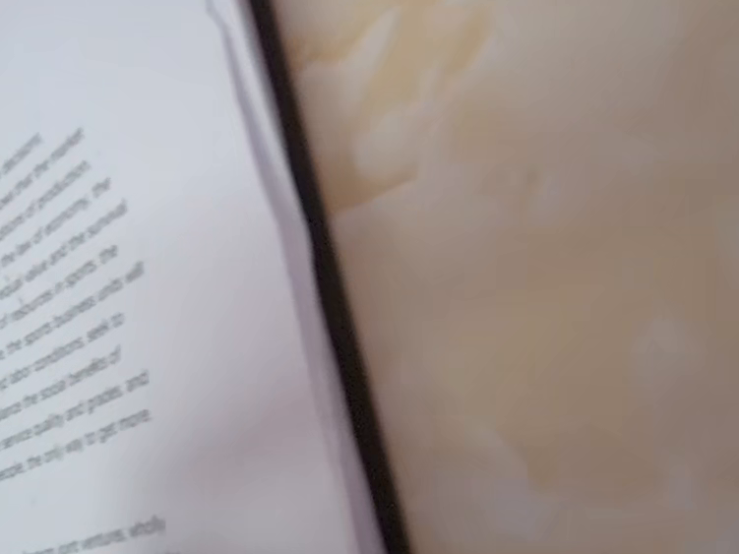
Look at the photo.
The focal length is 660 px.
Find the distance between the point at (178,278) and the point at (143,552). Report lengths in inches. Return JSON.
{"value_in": 2.1}
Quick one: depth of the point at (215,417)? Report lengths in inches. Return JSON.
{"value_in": 4.8}
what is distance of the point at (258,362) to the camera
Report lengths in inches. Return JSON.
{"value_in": 4.7}
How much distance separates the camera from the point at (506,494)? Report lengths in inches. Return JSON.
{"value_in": 4.1}
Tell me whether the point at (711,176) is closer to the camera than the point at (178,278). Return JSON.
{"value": true}
